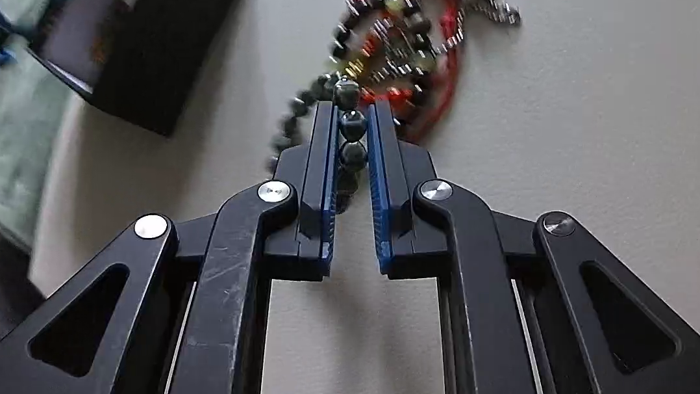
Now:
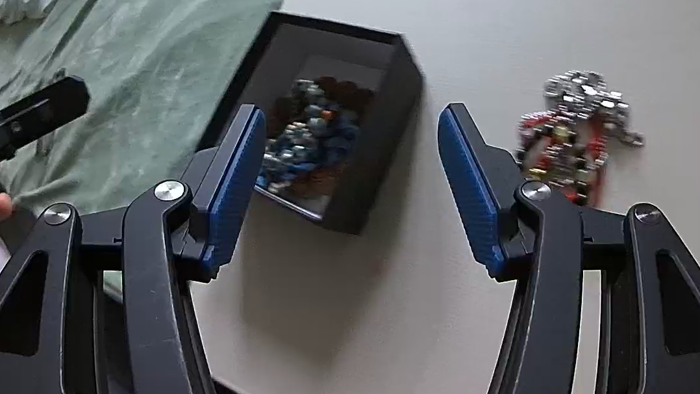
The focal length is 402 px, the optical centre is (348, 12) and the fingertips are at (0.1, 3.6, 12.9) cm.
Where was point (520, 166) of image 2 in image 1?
[340, 52]
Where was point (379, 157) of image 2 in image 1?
[181, 41]
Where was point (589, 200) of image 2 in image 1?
[440, 101]
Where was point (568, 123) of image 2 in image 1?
out of view
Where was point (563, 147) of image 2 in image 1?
[398, 23]
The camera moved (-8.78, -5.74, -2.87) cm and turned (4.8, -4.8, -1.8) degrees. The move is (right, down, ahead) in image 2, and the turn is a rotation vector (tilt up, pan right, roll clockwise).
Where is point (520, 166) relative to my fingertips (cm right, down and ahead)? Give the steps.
Same point in image 1: (340, 52)
Lens distortion: too large to triangulate
Estimated depth ≈ 20.4 cm
Right of the camera ≈ 9.9 cm
Down from the camera ≈ 8.8 cm
From the fingertips = (right, down, depth) - fingertips = (9.9, 8.8, 20.4) - (0.1, 3.6, 12.9) = (9.8, 5.2, 7.5) cm
Between the fingers? no
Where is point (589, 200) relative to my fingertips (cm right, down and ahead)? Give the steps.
Same point in image 1: (440, 101)
Lens distortion: too large to triangulate
Estimated depth ≈ 17.6 cm
Right of the camera ≈ 13.5 cm
Down from the camera ≈ 10.5 cm
From the fingertips = (right, down, depth) - fingertips = (13.5, 10.5, 17.6) - (0.1, 3.6, 12.9) = (13.4, 6.9, 4.7) cm
Between the fingers? no
